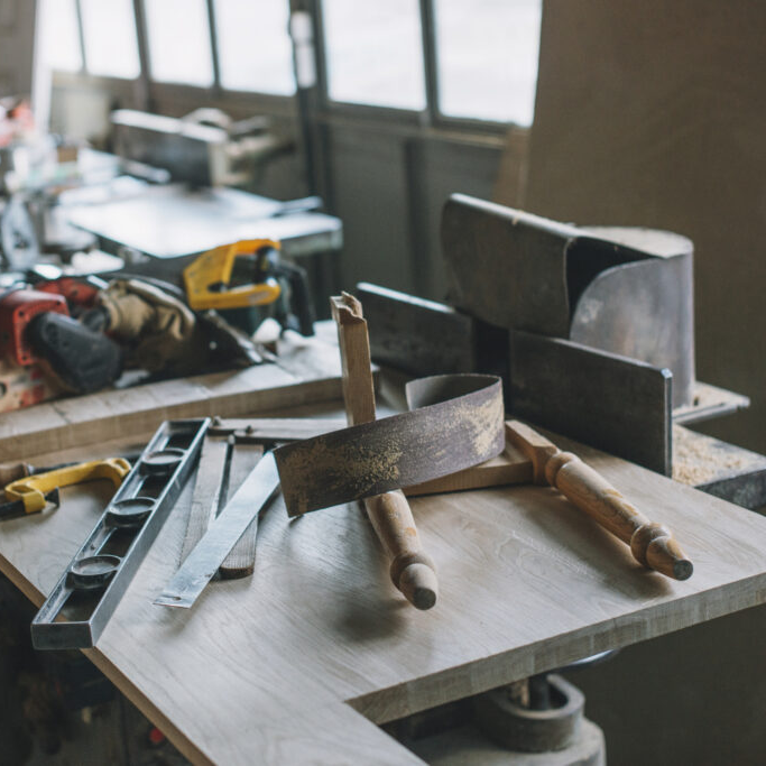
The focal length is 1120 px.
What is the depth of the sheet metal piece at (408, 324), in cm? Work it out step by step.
Edge pixels: (356, 285), (475, 369)
Real span parallel to the image plane ~ 23.9 cm
Span in the image = sqrt((475 - 356)**2 + (369 - 285)**2) = 146 px
Distance = focal length * real span / span in the image = 1120 * 23.9 / 146 = 183.3 cm
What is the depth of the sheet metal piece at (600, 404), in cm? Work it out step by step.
Edge pixels: (510, 373), (673, 425)
Real span parallel to the image plane ~ 23.5 cm
Span in the image = sqrt((673 - 510)**2 + (425 - 373)**2) = 171 px
Distance = focal length * real span / span in the image = 1120 * 23.5 / 171 = 153.9 cm
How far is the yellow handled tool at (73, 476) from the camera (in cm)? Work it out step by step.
Edge pixels: (7, 500), (130, 464)
Real span parallel to the image plane ~ 17.9 cm
Span in the image = sqrt((130 - 7)**2 + (500 - 464)**2) = 128 px
Distance = focal length * real span / span in the image = 1120 * 17.9 / 128 = 156.6 cm
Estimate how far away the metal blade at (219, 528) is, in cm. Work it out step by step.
Edge pixels: (275, 459), (164, 606)
Real span parallel to the image plane ~ 21.3 cm
Span in the image = sqrt((275 - 164)**2 + (606 - 459)**2) = 184 px
Distance = focal length * real span / span in the image = 1120 * 21.3 / 184 = 129.7 cm
